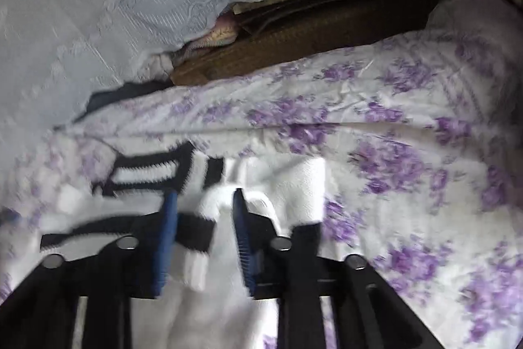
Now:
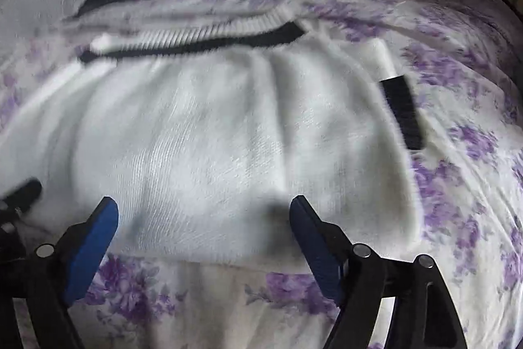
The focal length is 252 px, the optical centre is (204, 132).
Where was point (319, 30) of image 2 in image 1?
[264, 143]
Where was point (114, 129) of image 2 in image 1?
hidden
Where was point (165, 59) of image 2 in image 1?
[135, 194]
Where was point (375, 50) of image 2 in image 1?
[304, 175]
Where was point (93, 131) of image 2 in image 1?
hidden
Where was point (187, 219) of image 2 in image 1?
hidden
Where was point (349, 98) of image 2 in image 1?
hidden
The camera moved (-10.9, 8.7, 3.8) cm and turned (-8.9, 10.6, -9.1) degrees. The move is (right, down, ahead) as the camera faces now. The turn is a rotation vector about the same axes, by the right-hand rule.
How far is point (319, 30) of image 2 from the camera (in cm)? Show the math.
Same point in image 1: (264, 143)
Lens distortion: too large to triangulate
Estimated depth ≈ 23.7 cm
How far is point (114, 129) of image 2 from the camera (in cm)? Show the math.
Same point in image 1: hidden, so can't triangulate
Estimated depth ≈ 18.2 cm
